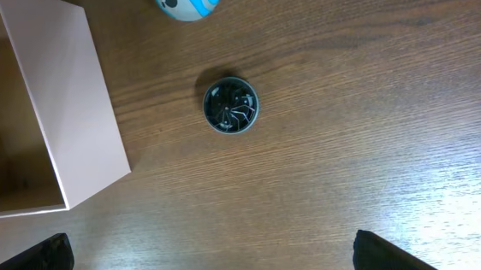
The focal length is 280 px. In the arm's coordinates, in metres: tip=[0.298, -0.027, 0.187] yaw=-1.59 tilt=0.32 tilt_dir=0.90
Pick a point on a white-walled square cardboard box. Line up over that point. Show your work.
White-walled square cardboard box: pixel (30, 155)
Where the gripper would land: (257, 137)
Error right in the image ≈ -0.293 m
Error up in the image ≈ -0.039 m
Image right, in the arm's axes = (cos(yaw), sin(yaw)) = (cos(-1.59), sin(-1.59)) = (-0.019, -1.000)
Image up, in the arm's axes = (-sin(yaw), cos(yaw)) = (1.000, -0.019)
Move = error right × image right + error up × image up = -0.293 × (-0.019, -1.000) + (-0.039) × (1.000, -0.019) = (-0.033, 0.294) m
Target = tip + move = (0.298, -0.027) + (-0.033, 0.294) = (0.265, 0.267) m
Length of the move = √((-0.033)² + 0.294²) = 0.296 m
Lined up before the move (within 0.02 m)? 0.296 ≥ 0.02, so no
